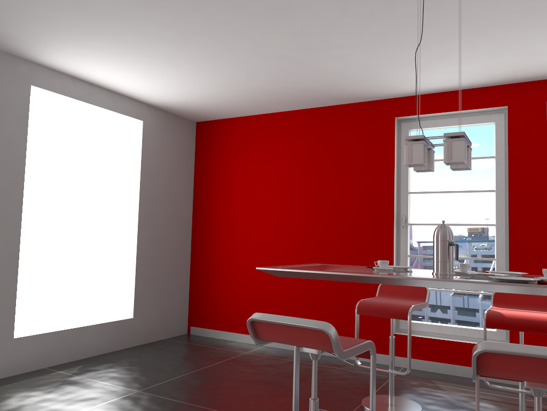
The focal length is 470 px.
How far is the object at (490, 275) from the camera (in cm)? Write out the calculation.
Opposite edges: (464, 273), (517, 274)
Actual size ≈ 26.5 cm
Size in the image = √((517 - 464)² + (274 - 273)²) = 53 px
Depth = focal length × actual size / size in the image = 470 × 26.5 / 53 = 235.0 cm
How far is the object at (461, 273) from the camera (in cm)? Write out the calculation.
Opposite edges: (453, 272), (476, 272)
Actual size ≈ 12.3 cm
Size in the image = 476 - 453 = 23 px
Depth = focal length × actual size / size in the image = 470 × 12.3 / 23 = 251.3 cm
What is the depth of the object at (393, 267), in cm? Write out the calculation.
Opposite edges: (373, 267), (411, 267)
Actual size ≈ 23.2 cm
Size in the image = 411 - 373 = 38 px
Depth = focal length × actual size / size in the image = 470 × 23.2 / 38 = 286.9 cm
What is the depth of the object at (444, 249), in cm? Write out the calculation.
Opposite edges: (443, 220), (443, 277)
Actual size ≈ 30.4 cm
Size in the image = 277 - 220 = 57 px
Depth = focal length × actual size / size in the image = 470 × 30.4 / 57 = 250.7 cm
